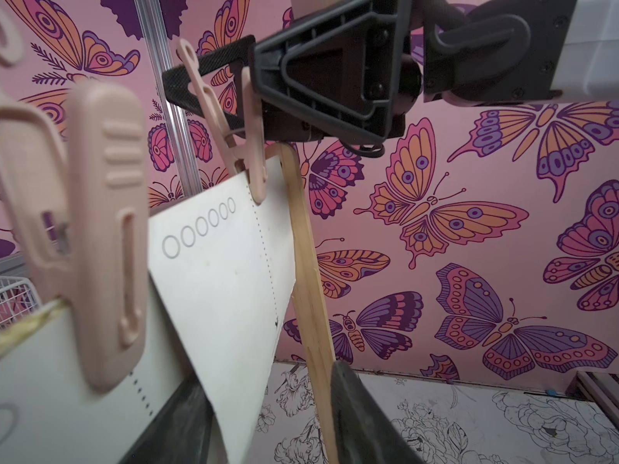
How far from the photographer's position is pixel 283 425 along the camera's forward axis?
495mm

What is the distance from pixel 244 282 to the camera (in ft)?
0.37

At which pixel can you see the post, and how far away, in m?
[307,256], 0.212 m

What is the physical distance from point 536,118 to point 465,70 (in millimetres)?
355

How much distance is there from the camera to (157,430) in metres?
0.06

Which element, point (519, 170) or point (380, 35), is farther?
point (519, 170)

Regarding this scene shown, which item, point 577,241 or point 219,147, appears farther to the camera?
point 577,241

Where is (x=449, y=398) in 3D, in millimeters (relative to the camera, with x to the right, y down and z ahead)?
(248, 284, 519)

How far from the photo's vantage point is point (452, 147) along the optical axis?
48.0 cm

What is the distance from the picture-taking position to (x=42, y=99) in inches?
13.29

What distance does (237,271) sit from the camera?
0.11 m

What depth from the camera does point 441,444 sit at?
0.45m

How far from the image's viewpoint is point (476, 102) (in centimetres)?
20.1

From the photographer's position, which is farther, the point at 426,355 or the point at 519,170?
the point at 426,355

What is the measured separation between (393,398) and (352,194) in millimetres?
377

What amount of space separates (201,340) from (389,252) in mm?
516

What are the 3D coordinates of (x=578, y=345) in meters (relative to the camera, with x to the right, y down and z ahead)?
(0.462, 0.184, 0.529)

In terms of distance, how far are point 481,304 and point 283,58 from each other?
1.929 feet
